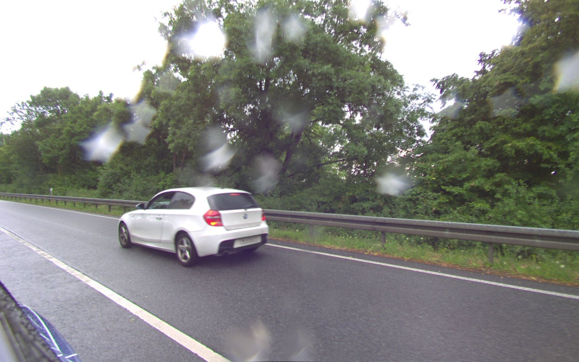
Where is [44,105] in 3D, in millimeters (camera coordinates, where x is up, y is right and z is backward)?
(7804, -25896, -32431)

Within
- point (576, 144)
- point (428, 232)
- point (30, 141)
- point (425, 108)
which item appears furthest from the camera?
point (30, 141)

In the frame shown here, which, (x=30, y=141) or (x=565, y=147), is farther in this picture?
(x=30, y=141)

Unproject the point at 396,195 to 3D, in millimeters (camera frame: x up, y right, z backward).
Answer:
(-465, 3328, -9019)

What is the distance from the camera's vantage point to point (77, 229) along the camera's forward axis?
1040 cm

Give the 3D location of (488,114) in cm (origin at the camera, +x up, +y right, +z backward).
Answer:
(205, 653, -966)

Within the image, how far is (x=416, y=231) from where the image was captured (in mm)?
6080

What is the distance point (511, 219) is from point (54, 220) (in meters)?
17.2

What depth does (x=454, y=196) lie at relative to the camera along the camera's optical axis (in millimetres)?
8970

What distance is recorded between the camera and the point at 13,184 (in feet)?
153

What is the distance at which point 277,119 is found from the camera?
43.6ft

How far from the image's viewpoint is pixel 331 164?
42.5ft

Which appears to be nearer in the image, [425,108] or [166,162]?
[425,108]

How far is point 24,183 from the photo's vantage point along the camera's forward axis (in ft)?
138

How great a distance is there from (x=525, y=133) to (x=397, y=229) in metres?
5.29

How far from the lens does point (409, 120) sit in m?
10.9

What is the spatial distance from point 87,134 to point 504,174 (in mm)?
31446

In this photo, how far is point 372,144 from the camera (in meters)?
11.6

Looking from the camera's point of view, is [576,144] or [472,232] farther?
[576,144]

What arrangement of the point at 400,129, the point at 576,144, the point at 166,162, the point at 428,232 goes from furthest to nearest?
the point at 166,162 → the point at 400,129 → the point at 576,144 → the point at 428,232

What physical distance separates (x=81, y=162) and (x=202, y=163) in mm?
20775

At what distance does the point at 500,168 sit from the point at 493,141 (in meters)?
1.69

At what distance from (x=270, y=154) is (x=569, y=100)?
1001 centimetres
